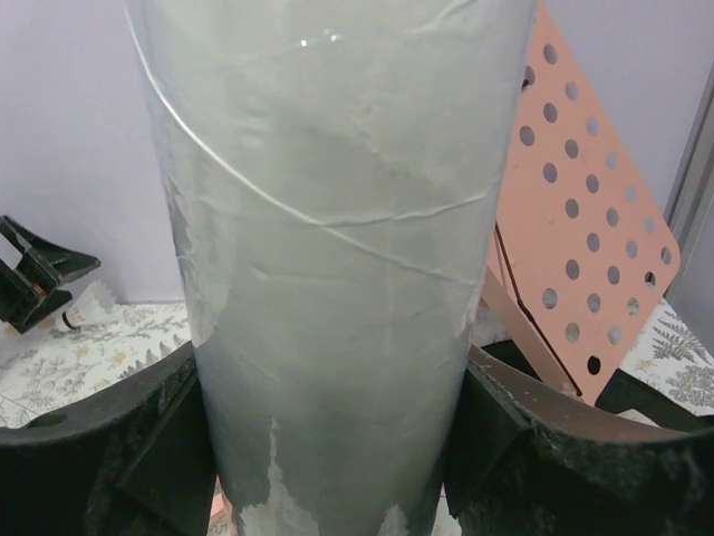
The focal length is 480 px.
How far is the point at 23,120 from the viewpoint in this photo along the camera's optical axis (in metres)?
0.555

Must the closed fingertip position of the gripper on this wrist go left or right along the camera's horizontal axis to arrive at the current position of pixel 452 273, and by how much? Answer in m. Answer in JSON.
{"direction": "right", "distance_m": 0.024}

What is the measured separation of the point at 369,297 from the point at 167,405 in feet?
0.156

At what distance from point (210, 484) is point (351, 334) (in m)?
0.072

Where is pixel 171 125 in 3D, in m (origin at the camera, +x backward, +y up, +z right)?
(-0.066, 0.020, -0.026)

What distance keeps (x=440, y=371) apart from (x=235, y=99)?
0.189 feet

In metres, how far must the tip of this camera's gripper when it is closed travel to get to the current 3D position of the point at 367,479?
0.062

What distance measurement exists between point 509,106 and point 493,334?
1.777 feet

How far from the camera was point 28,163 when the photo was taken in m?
0.585

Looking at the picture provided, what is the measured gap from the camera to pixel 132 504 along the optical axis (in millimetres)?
73

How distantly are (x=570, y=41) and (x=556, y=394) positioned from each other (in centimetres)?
52.5

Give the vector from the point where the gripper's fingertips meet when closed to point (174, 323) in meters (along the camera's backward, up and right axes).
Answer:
(-0.492, -0.055, -0.239)

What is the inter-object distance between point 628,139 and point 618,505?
1.994ft

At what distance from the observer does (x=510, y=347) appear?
53.6 cm

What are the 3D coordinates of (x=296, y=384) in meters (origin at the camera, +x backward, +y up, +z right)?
(-0.079, -0.019, -0.010)

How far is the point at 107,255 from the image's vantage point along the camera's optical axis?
26.06 inches

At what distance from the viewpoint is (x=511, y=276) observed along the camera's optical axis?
16.61 inches

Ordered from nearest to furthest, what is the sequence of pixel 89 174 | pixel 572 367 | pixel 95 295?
1. pixel 572 367
2. pixel 89 174
3. pixel 95 295

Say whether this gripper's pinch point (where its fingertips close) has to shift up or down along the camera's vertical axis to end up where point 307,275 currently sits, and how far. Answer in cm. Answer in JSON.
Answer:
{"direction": "up", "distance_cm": 1.9}

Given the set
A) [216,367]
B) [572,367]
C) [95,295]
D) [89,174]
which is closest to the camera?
[216,367]

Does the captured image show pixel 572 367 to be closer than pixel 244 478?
No

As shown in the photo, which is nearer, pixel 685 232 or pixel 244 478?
pixel 244 478

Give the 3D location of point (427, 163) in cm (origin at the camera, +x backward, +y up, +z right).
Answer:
(-6.4, 1.4, 0.9)

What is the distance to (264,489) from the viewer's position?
95 mm

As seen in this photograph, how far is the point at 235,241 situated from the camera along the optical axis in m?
0.069

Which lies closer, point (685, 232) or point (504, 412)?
point (504, 412)

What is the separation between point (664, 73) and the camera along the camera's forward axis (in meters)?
0.526
